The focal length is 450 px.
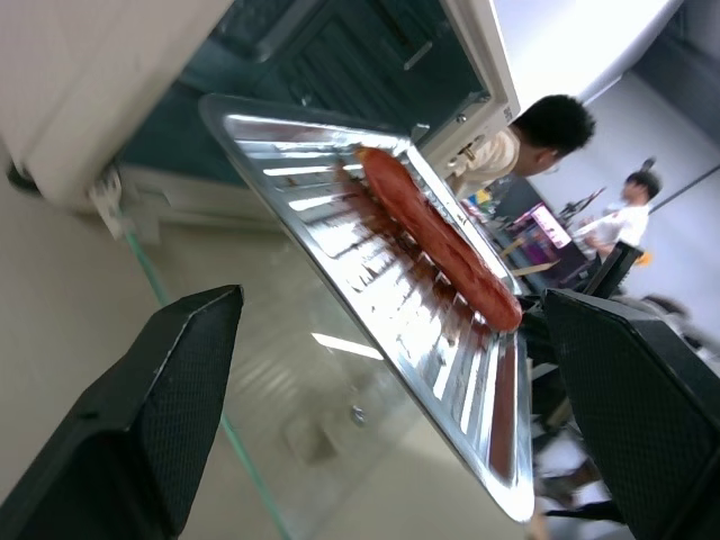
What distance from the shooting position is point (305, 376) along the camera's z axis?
0.699 feet

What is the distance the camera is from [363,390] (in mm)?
238

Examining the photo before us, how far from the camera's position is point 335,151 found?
0.771ft

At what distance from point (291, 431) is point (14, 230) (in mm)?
126

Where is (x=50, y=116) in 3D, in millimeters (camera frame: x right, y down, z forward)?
(-114, -57, 161)

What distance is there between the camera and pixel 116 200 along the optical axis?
0.570 feet

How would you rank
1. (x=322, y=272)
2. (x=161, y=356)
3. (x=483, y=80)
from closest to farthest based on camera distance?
(x=161, y=356) → (x=322, y=272) → (x=483, y=80)

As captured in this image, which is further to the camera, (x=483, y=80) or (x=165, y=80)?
(x=483, y=80)

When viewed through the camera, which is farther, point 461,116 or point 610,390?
point 461,116

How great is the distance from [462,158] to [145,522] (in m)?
0.383

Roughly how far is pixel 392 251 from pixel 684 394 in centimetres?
15.3

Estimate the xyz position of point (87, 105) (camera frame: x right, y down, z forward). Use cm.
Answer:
(-9.6, -5.9, 15.4)

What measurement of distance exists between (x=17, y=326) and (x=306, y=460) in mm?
113

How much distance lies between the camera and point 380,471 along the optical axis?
208 millimetres

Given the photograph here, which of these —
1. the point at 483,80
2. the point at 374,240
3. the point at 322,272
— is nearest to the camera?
the point at 322,272

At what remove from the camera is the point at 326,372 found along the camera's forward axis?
226 millimetres

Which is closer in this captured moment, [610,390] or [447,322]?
[610,390]

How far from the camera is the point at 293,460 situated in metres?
0.175

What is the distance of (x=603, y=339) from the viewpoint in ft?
0.259

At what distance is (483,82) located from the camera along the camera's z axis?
0.349 metres

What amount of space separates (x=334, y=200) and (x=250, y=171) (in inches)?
2.52

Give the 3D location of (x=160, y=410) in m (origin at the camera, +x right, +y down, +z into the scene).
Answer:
(-0.028, 0.020, 0.062)

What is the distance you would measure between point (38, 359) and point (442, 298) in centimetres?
16.3
